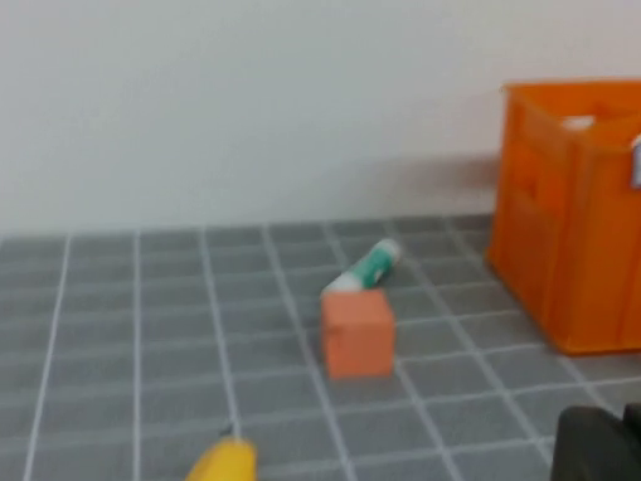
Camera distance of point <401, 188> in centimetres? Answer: ~63.0cm
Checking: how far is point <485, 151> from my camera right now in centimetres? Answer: ~62.9cm
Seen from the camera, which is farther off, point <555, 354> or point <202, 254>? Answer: Point <202, 254>
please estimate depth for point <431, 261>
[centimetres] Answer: ~56.2cm
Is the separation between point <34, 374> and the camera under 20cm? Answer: No
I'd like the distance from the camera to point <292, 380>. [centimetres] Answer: ~41.9cm
